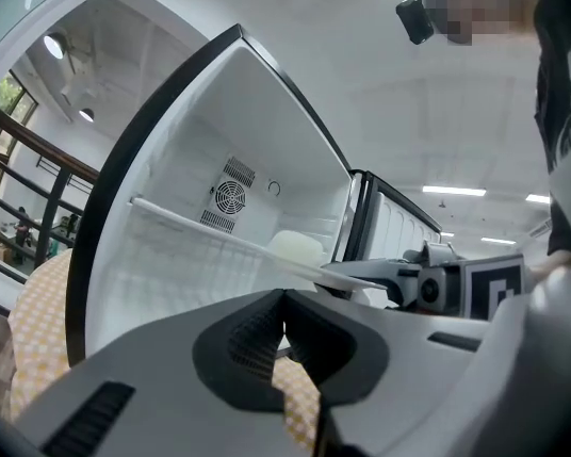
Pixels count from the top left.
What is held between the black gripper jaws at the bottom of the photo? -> Nothing
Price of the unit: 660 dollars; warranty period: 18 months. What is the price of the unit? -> 660 dollars
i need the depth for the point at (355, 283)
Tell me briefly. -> Maybe 0.154 metres.
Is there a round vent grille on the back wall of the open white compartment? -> Yes, there is a round vent grille on its back wall.
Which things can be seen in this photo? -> Open mini fridge, gripper jaws, another robotic gripper, checkered cloth, railing, ceiling lights
